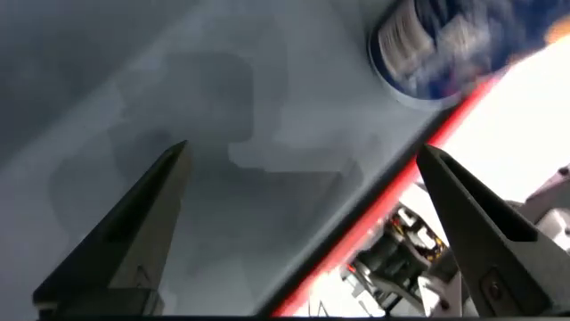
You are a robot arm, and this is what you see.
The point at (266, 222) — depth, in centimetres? 15.8
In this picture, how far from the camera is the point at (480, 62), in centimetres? 11.5
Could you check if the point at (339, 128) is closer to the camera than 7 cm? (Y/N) N
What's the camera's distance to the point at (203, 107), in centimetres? 16.4
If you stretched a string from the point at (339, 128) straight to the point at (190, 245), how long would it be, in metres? 0.104
